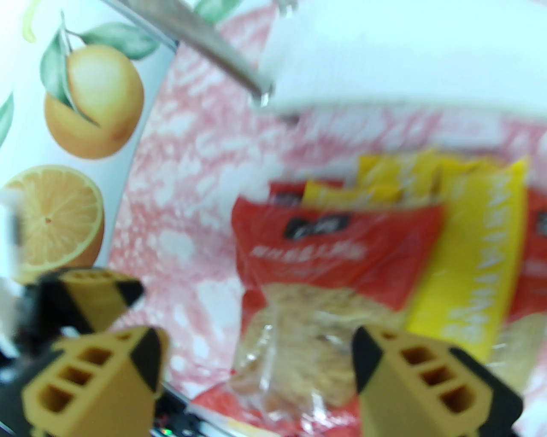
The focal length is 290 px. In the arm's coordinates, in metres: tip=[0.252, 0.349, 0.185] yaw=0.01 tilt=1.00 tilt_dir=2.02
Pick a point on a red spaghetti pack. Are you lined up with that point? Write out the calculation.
Red spaghetti pack: pixel (323, 273)
Where the gripper would land if it went straight down: (343, 329)
Offset right in the image ≈ -0.009 m
Offset up in the image ≈ 0.037 m
Image right, in the arm's axes = (cos(yaw), sin(yaw)) = (cos(0.01), sin(0.01)) = (1.000, 0.010)
Image up, in the arm's axes = (-sin(yaw), cos(yaw)) = (-0.010, 1.000)
Move = offset right × image right + offset up × image up = -0.009 × (1.000, 0.010) + 0.037 × (-0.010, 1.000) = (-0.009, 0.037) m
Target = tip + move = (0.252, 0.349) + (-0.009, 0.037) = (0.243, 0.386) m
Distance to move = √((-0.009)² + 0.037²) = 0.038 m
Lined up (within 0.02 m)? 0.038 ≥ 0.02, so no
